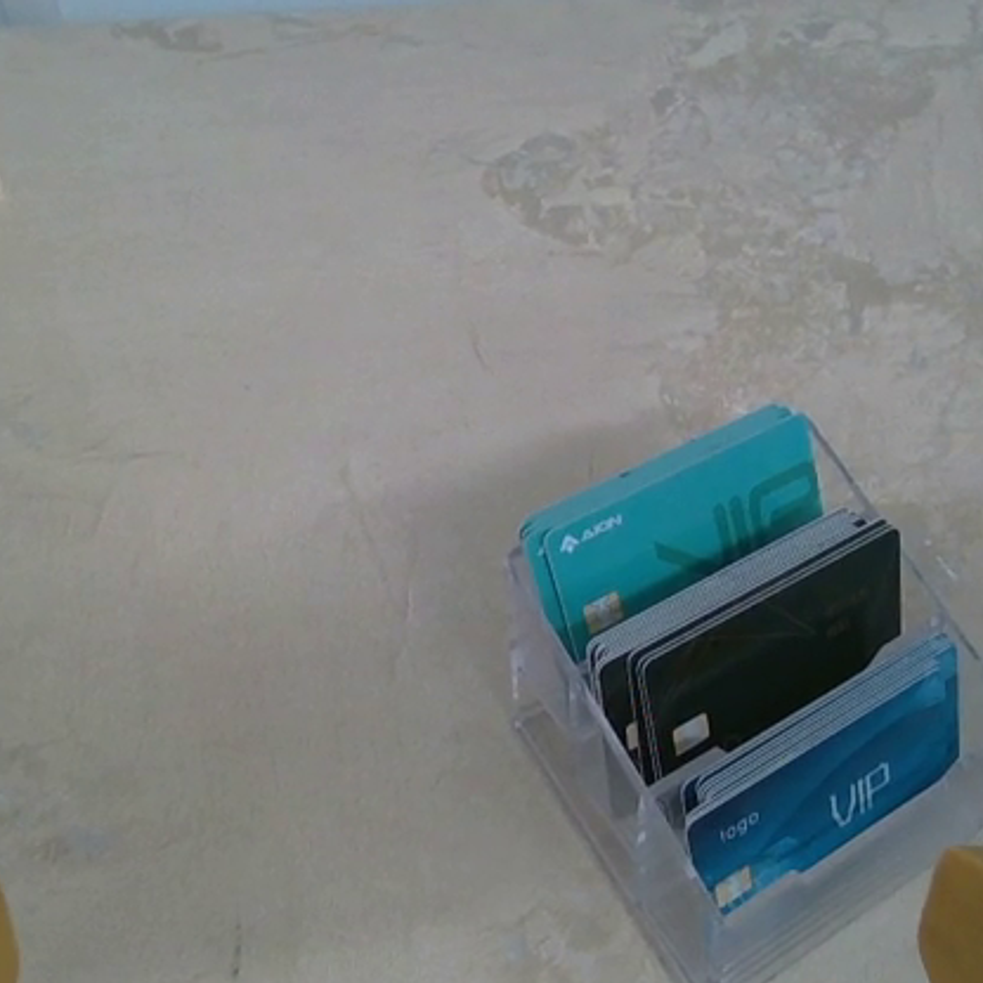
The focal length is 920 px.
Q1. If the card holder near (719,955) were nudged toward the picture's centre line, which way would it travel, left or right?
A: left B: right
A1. A: left

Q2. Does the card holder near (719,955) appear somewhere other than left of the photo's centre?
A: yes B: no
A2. A: yes

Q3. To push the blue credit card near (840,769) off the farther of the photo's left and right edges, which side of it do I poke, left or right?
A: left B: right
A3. B: right

